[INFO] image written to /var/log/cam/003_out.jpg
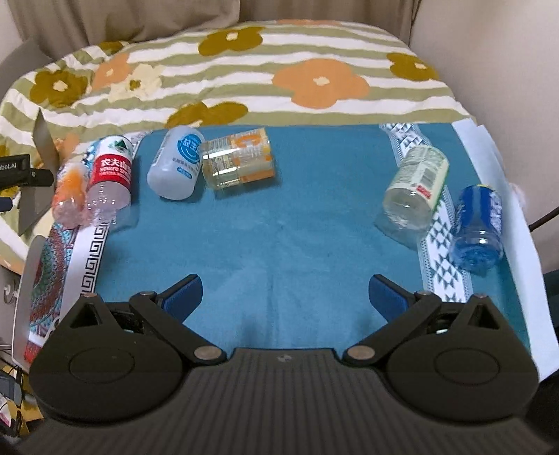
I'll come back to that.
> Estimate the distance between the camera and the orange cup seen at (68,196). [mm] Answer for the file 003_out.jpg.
250 mm
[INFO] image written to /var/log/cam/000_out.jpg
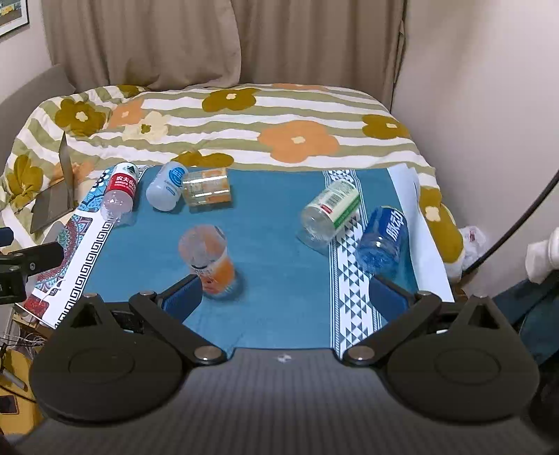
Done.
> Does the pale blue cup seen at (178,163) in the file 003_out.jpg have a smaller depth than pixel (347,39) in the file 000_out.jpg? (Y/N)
Y
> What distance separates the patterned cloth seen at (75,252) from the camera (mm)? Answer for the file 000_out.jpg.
355 mm
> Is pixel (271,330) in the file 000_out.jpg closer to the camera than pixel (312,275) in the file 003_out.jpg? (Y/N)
N
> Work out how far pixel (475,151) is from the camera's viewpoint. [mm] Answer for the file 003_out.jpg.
318 mm
